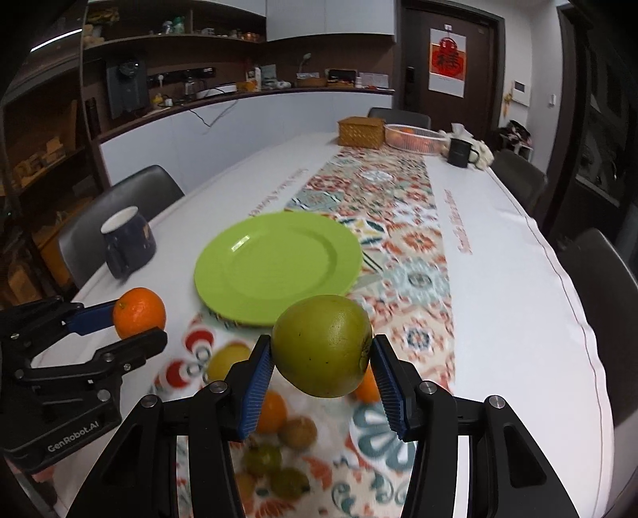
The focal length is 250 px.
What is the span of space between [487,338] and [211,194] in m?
0.605

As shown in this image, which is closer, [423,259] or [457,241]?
[423,259]

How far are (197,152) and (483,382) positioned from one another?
4.579ft

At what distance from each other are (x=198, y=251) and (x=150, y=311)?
0.254 m

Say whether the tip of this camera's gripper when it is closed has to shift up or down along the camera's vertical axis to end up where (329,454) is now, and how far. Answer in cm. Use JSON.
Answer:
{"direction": "down", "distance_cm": 10.8}

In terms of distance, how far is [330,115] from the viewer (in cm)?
167.9

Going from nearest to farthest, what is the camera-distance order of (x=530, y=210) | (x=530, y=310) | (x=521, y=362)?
(x=521, y=362) < (x=530, y=310) < (x=530, y=210)

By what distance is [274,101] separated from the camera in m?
1.540

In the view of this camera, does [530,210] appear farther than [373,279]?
Yes

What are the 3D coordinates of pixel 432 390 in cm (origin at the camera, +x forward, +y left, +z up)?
(6.9, -3.6, -3.8)

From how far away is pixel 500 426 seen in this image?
48 millimetres

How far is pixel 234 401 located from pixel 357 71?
2.318 meters

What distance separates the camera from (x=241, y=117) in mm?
1263

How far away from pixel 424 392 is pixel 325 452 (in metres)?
0.142

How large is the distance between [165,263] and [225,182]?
333 mm

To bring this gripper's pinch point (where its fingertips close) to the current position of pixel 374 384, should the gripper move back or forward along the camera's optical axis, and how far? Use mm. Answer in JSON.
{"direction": "forward", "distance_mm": 51}

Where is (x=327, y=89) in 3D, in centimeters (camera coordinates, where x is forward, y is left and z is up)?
(154.0, -3.7, 146.0)

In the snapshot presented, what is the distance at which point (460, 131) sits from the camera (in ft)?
2.511

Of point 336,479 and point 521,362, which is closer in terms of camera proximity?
point 336,479

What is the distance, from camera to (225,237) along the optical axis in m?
0.348

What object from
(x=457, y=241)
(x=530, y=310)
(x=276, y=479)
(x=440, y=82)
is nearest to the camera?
(x=276, y=479)

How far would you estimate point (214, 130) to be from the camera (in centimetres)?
110.1

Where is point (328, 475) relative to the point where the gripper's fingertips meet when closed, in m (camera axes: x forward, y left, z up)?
(0.016, -0.004, -0.120)

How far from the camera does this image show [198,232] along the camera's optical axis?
39.9cm

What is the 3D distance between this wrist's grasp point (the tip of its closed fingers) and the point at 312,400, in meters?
0.100

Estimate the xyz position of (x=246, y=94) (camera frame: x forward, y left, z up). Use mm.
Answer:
(1227, 498, 1172)

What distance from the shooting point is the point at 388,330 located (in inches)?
9.78
